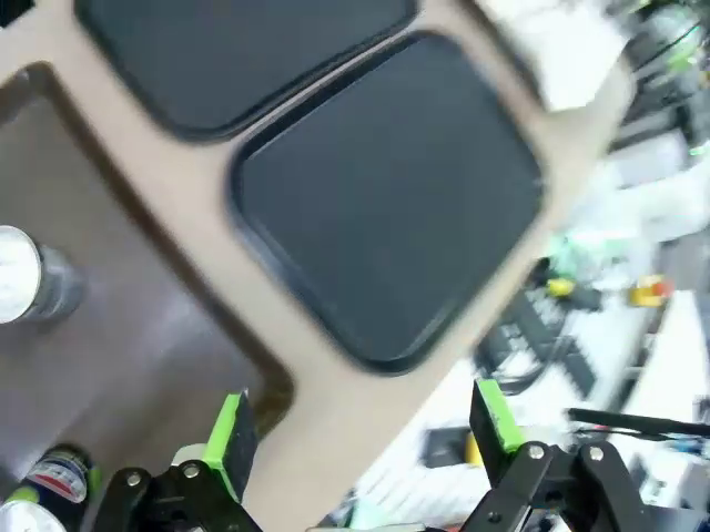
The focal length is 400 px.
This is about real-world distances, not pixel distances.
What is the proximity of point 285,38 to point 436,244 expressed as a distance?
261 mm

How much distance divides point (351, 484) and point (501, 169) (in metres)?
0.385

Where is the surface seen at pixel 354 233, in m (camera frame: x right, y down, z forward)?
(0.000, -0.035, 0.367)

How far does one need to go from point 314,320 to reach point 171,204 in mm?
158

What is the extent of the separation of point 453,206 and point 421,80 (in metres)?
0.147

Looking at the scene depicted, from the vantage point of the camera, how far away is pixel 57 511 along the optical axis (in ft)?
0.532

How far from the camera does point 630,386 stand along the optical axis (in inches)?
30.70

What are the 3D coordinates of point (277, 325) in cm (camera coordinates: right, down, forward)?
(-6.5, 4.6, 33.6)

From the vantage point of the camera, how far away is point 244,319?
12.37 inches

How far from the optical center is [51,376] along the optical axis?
25.3 centimetres

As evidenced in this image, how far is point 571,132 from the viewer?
51.3 cm

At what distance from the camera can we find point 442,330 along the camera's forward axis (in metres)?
0.394

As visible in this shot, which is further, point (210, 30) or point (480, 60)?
point (480, 60)

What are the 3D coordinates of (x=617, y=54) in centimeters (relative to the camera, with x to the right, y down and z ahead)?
(49.3, -40.7, 56.0)

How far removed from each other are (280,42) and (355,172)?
0.154 meters

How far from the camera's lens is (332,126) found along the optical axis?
365mm

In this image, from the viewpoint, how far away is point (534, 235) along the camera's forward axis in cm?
46.1

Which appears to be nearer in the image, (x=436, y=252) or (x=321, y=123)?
(x=321, y=123)

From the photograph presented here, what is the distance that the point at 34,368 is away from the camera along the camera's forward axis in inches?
9.74

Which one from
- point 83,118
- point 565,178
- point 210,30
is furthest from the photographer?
point 565,178

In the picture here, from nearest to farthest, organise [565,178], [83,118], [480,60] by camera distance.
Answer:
[83,118], [480,60], [565,178]

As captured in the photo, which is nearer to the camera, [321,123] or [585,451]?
[585,451]

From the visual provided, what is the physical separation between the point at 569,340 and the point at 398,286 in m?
0.499
